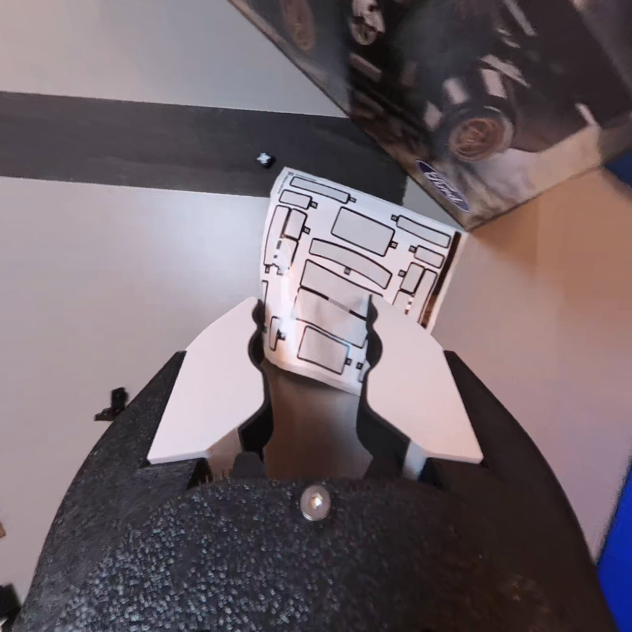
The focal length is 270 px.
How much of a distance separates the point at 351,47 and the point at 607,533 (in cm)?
27.9

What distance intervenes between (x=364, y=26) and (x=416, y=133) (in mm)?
40

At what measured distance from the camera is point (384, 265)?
0.458 feet

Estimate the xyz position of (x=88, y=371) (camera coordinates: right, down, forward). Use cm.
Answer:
(-12.5, 3.1, 14.6)

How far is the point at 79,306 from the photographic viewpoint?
0.480 ft

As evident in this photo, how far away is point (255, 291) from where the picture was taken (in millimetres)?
147

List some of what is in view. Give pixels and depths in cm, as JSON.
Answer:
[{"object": "dark strip", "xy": [137, 137], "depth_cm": 14.7}, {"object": "grey table", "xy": [119, 273], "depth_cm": 14.7}, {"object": "dark toy-car box", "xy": [461, 102], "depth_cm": 8.5}, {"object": "white sticker sheet", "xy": [359, 246], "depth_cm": 13.8}]

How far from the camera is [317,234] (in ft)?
0.448

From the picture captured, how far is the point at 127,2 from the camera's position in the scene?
147 mm

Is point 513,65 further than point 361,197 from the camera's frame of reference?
No

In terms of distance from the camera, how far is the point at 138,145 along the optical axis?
0.147 meters

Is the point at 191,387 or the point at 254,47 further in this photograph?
the point at 254,47

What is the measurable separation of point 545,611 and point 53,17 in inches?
11.61

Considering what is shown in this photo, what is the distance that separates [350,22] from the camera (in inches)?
3.67

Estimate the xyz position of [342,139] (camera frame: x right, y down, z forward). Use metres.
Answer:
(0.015, -0.098, 0.147)

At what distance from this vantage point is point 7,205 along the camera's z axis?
0.147 metres

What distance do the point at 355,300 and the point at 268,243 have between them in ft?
0.178

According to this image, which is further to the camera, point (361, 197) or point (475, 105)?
point (361, 197)
